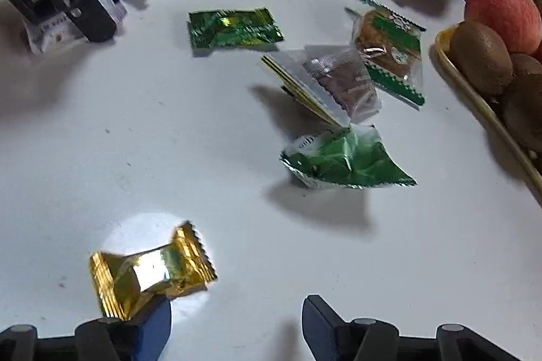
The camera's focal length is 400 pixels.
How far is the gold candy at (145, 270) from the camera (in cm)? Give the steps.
Physical size ≈ 5.3 cm
Edges: (96, 292), (201, 247)
Size in the image = √((201 - 96)² + (292 - 247)²) = 114 px
Depth = focal length × physical size / size in the image = 400 × 5.3 / 114 = 18.6 cm
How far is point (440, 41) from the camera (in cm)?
29.0
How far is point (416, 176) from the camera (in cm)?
23.9
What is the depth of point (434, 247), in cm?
22.2
